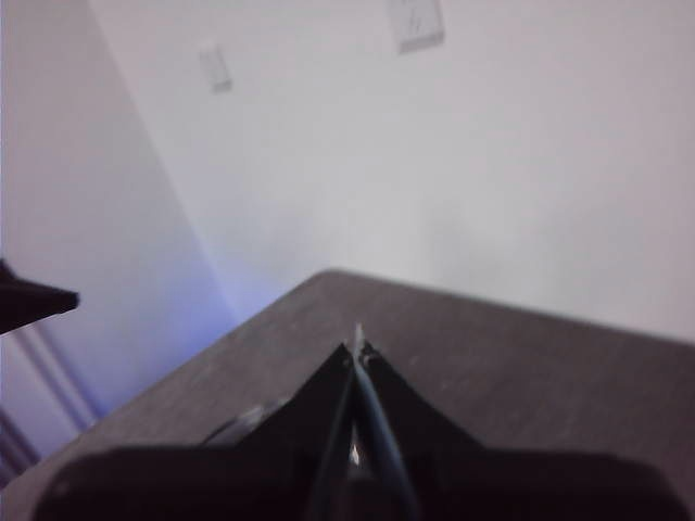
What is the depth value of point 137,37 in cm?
Roughly 130 centimeters
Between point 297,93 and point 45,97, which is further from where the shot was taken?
Point 45,97
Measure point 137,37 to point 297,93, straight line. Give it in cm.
Roughly 60 centimeters
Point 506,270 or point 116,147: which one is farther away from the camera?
Point 116,147
